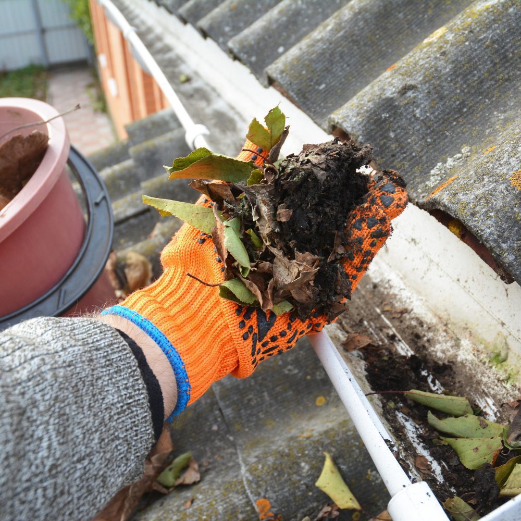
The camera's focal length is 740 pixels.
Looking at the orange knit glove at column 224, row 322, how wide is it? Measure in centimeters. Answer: 12.3 centimeters
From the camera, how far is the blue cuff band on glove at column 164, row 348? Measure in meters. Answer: 0.523 meters
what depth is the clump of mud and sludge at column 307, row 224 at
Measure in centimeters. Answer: 50.1 centimeters
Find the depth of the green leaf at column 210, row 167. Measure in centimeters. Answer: 53.9 centimeters
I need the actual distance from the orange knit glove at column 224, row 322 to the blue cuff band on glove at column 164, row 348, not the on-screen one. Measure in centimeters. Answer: 4.6 centimeters
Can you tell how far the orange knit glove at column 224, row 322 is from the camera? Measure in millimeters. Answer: 527 millimeters
